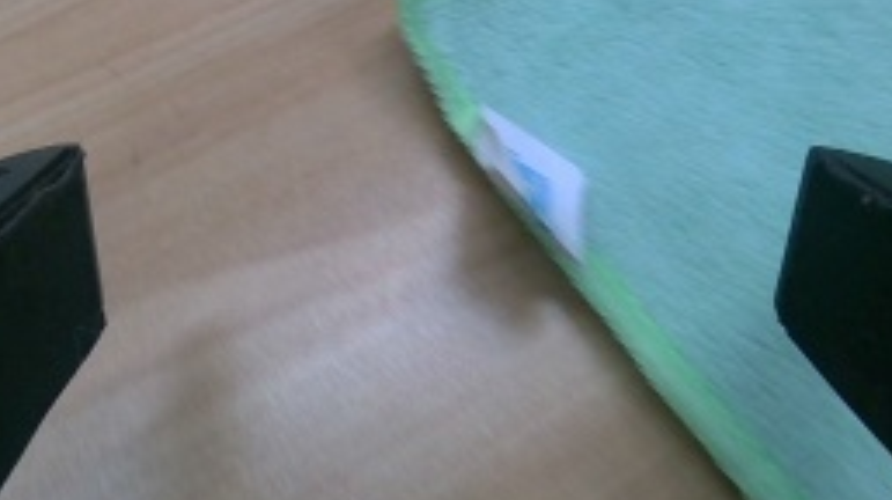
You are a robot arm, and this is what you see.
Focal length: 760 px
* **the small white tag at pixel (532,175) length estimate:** 2.5cm.
